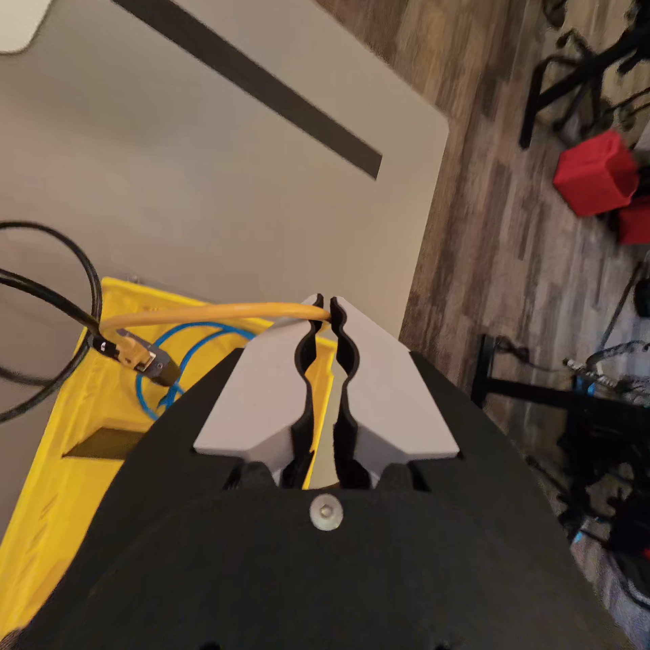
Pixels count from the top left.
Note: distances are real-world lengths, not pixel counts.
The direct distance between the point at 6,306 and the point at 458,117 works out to 1978 mm.
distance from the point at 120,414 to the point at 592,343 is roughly 2915 mm
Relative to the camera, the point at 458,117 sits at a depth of 1508 mm.
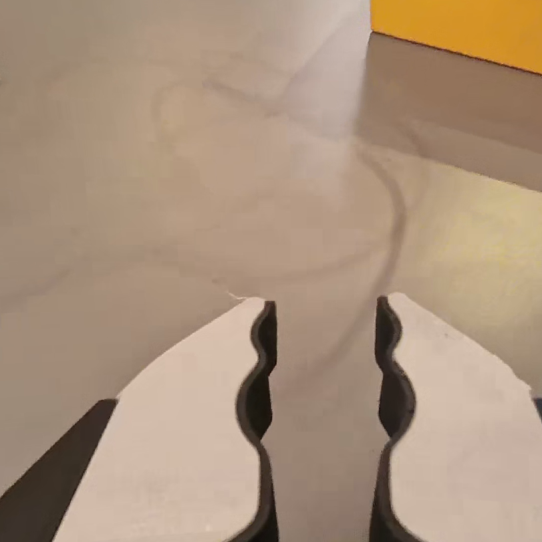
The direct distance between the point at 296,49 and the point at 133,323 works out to 248 mm.
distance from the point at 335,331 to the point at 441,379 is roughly 136 mm
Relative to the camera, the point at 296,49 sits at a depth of 396 mm.
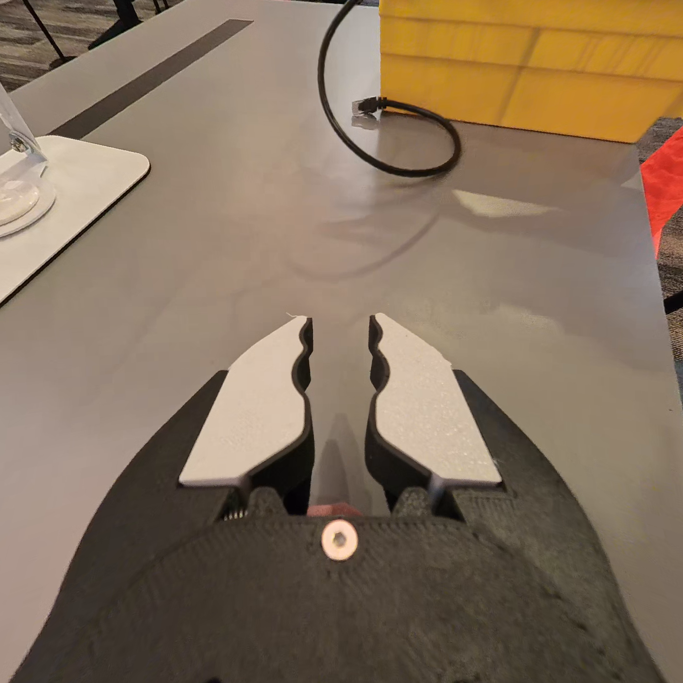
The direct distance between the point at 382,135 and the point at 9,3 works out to 5377 mm.
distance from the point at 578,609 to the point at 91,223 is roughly 367 mm
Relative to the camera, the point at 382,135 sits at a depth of 313 mm.
